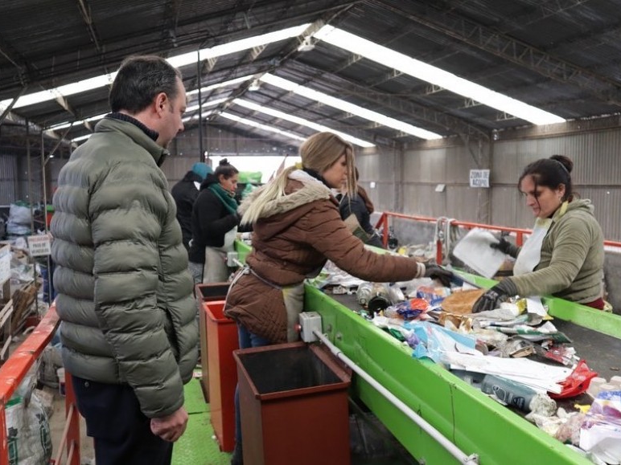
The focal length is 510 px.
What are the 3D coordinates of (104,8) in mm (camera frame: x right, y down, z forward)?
(-2116, -2311, 5260)

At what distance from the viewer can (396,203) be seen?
1868cm

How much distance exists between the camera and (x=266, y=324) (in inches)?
92.4

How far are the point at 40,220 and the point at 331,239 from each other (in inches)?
479

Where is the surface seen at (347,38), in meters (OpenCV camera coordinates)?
(0.74, -3.84, 10.05)

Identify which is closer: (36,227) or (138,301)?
(138,301)

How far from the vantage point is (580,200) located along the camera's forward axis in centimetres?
234

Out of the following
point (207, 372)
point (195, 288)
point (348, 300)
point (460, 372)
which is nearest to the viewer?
point (460, 372)

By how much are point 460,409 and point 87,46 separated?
6.59 m

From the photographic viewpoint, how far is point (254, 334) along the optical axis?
2.42 m

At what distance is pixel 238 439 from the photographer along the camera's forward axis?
2.44 meters

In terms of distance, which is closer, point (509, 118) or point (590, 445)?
point (590, 445)

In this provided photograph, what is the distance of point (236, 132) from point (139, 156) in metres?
22.1

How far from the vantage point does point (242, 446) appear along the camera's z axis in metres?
2.30

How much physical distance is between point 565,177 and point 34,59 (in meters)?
6.10

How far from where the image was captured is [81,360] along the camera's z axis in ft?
4.78

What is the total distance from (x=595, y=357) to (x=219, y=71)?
11435 millimetres

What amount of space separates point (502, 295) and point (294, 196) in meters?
0.95

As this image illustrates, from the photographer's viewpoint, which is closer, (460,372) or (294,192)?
(460,372)

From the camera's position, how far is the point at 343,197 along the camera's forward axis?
426cm

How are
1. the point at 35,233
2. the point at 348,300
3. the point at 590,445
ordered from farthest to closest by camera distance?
1. the point at 35,233
2. the point at 348,300
3. the point at 590,445

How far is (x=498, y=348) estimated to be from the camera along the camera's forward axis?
1.70 m

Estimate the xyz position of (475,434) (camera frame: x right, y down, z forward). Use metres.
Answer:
(0.40, 0.49, 1.23)
